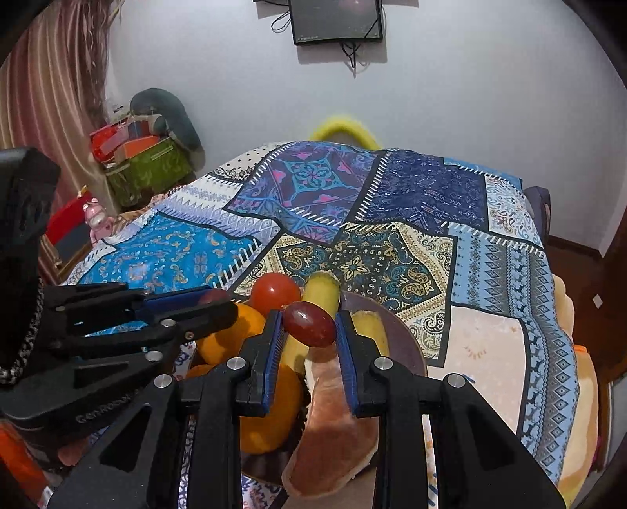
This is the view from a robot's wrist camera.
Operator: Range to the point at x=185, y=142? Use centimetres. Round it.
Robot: 122 cm
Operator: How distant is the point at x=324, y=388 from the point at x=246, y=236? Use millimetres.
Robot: 241 mm
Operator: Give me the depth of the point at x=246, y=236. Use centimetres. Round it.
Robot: 32 cm
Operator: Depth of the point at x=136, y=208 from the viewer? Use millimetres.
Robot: 1195 mm
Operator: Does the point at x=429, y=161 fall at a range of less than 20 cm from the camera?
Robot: nope
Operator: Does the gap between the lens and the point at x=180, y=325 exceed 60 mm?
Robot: yep
